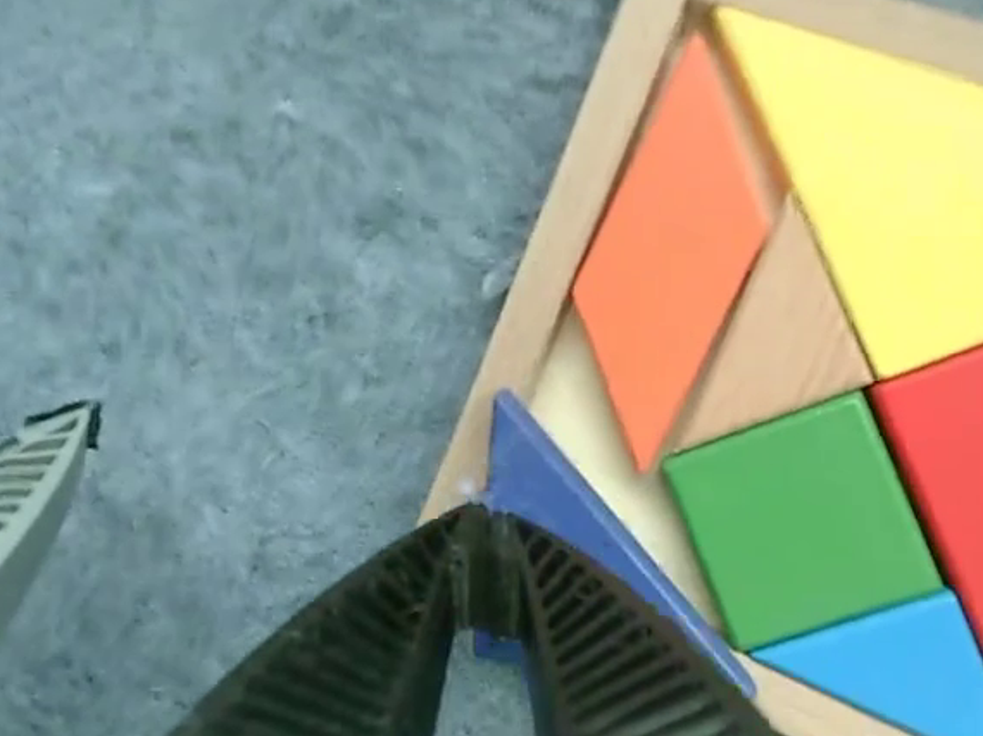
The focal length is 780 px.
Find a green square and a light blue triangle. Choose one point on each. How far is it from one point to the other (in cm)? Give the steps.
Green square: pixel (801, 516), depth ≈ 12.7 cm
Light blue triangle: pixel (901, 666), depth ≈ 12.5 cm
Gap across the image ≈ 2.8 cm
Depth gap = 12.7 - 12.5 = 0.2 cm
Total distance = √(gap across the image² + depth gap²) = √(2.8² + 0.2²) = 2.8 cm
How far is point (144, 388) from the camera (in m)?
0.163
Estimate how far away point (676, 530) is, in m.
0.139
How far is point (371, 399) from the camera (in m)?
0.153
